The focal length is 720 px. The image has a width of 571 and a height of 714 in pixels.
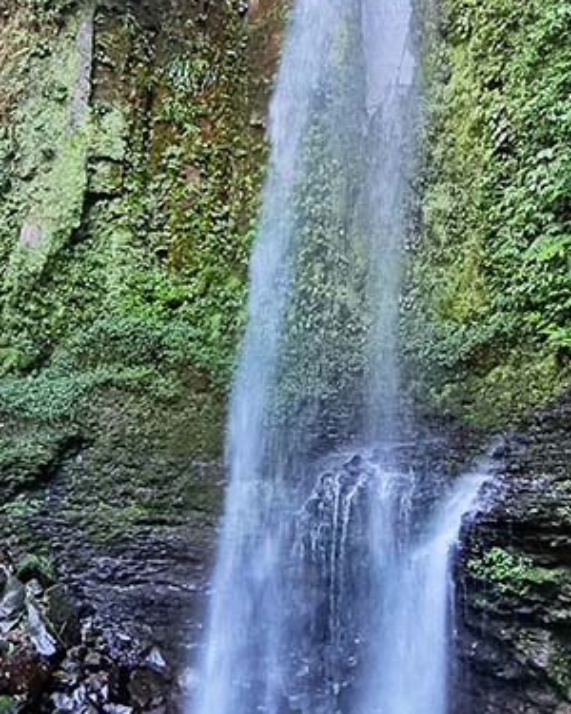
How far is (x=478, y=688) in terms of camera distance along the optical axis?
5565 mm

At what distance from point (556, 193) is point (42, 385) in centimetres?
535

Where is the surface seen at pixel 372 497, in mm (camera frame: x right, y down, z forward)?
(747, 1190, 6283)

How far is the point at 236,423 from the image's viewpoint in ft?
24.8

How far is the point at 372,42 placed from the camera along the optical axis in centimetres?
880

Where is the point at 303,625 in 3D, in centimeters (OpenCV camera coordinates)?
(16, 237, 658)

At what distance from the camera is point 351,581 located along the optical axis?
6279mm

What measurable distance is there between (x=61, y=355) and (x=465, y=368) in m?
4.18

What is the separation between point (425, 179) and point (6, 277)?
4758 mm

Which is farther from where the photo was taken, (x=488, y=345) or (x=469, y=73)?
(x=469, y=73)

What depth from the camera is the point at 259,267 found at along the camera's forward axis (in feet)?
27.6

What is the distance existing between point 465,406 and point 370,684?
248cm

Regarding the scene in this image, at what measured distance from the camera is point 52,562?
7.14 metres

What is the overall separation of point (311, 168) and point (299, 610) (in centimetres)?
499

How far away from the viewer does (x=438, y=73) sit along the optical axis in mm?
8025

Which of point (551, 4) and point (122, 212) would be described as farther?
point (122, 212)

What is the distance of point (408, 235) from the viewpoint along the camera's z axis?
25.7ft

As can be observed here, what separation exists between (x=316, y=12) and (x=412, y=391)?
5419 millimetres

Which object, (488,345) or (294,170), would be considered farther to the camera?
(294,170)

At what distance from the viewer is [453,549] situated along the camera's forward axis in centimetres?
557

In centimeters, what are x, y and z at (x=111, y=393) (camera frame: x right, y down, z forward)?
(-181, 35, 757)
